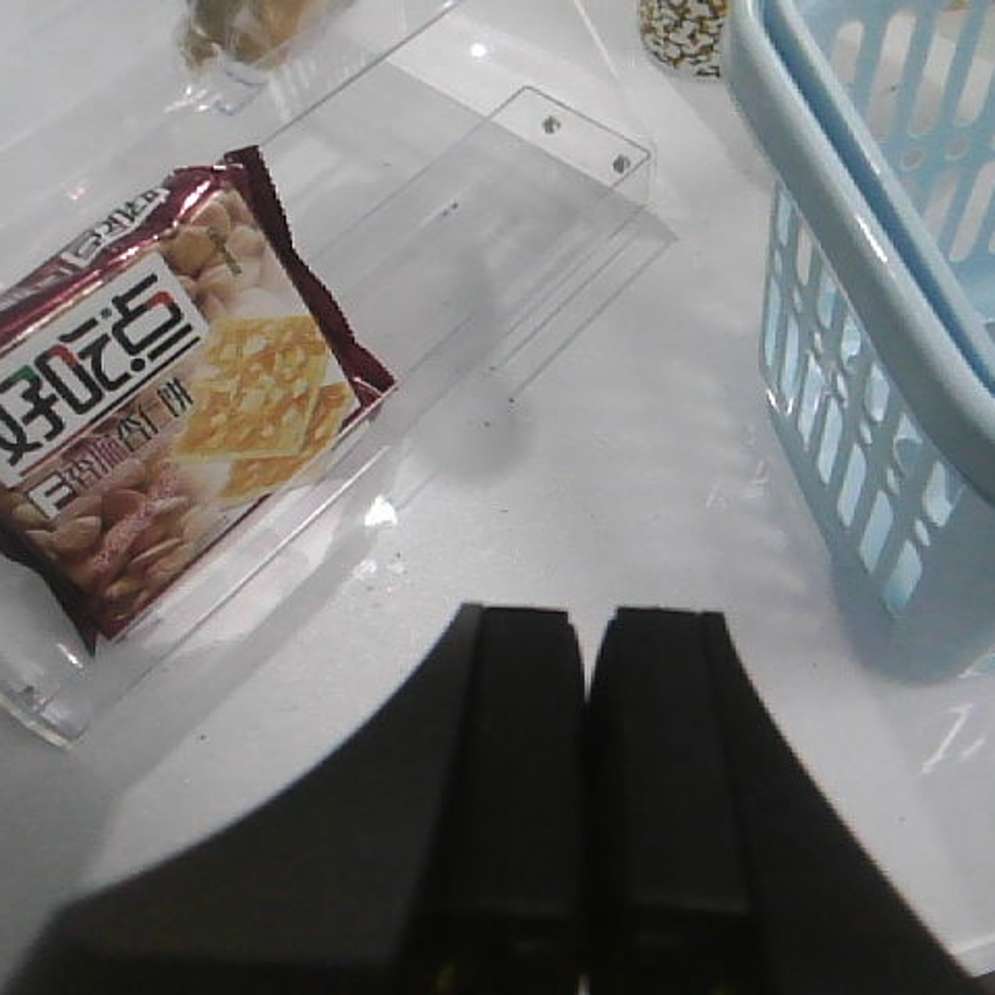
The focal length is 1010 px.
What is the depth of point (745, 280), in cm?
48.1
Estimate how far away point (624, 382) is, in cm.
45.0
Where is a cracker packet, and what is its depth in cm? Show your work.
Position in the image: (168, 374)
Edge pixels: (53, 257), (237, 523)
Size in pixels = sqrt((237 - 53)^2 + (523 - 257)^2) = 323 px
True size: about 11.1 cm
Distance = focal length * true size / size in pixels = 1010 * 11.1 / 323 = 34.7 cm
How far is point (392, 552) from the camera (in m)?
0.404
